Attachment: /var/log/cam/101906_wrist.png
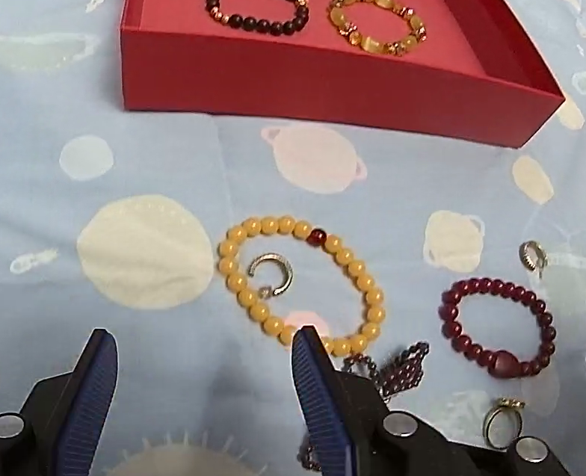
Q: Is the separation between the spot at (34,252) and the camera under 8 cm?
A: no
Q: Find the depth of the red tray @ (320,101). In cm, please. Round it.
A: 21 cm
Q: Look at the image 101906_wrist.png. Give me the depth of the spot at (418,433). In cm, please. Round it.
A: 8 cm
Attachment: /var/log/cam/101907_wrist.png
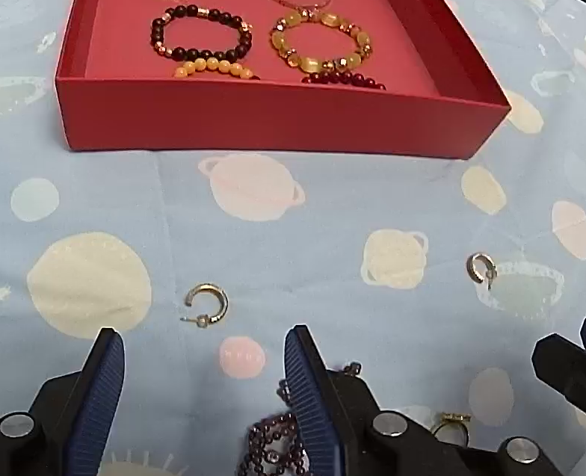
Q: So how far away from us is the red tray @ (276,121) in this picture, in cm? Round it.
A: 22 cm
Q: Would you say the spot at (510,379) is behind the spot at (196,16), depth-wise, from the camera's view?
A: no
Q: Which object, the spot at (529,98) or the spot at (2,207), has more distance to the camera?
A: the spot at (529,98)
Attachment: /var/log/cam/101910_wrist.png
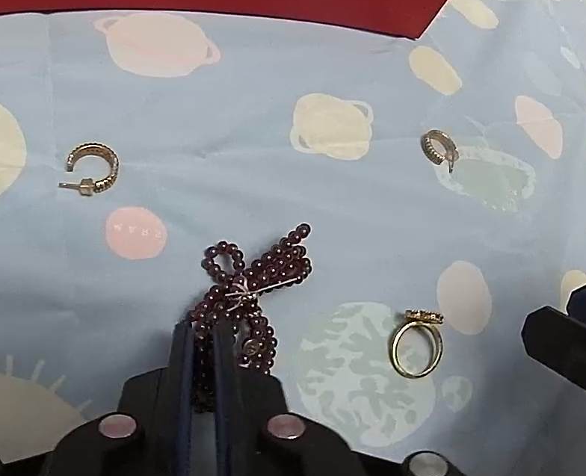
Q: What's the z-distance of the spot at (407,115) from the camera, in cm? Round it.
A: 21 cm
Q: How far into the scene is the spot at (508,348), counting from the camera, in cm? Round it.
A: 17 cm
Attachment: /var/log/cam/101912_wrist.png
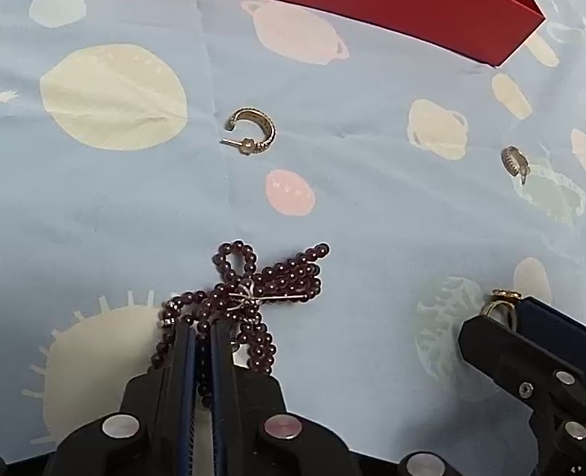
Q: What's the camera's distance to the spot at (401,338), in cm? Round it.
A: 16 cm
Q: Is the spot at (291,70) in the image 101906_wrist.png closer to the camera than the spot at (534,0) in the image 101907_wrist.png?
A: yes
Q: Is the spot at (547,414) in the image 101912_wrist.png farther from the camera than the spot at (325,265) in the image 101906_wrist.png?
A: no
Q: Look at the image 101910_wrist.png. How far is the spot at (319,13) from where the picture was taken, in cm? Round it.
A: 20 cm
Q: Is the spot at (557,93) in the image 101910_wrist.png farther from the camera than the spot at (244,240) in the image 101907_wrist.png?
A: yes
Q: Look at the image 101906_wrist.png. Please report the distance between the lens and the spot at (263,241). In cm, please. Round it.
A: 19 cm
